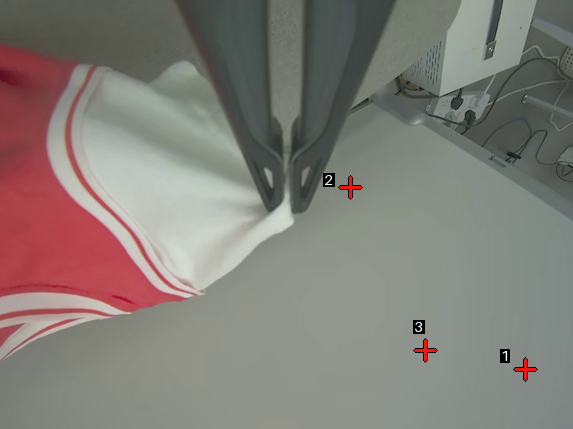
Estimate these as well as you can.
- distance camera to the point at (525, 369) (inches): 12
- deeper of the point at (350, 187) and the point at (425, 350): point at (350, 187)
